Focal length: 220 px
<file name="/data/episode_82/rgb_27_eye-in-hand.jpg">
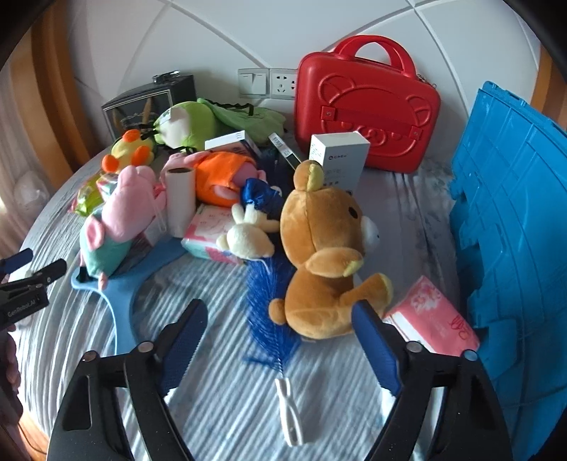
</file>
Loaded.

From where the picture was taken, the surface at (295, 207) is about 0.22 m away.
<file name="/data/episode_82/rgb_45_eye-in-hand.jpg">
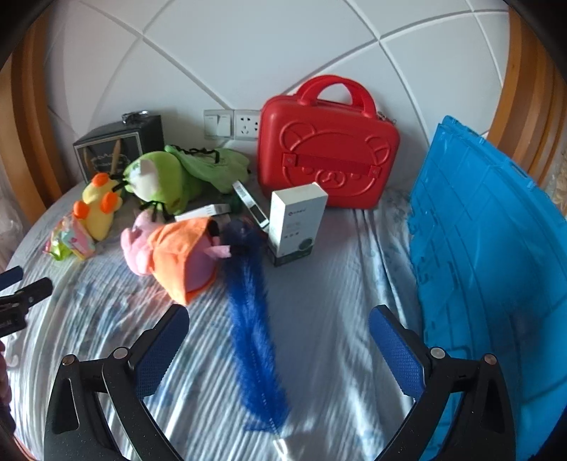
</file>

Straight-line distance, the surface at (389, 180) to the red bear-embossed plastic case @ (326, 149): 0.34 m.
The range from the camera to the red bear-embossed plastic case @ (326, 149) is 0.38 m.
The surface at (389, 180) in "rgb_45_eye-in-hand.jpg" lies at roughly 0.60 m from the camera.
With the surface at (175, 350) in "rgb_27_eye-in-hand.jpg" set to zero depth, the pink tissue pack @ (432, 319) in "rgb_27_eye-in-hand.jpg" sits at 0.09 m.
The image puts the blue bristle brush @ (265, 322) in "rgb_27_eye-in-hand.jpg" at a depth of 0.23 m.
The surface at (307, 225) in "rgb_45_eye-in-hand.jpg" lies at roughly 0.33 m from the camera.
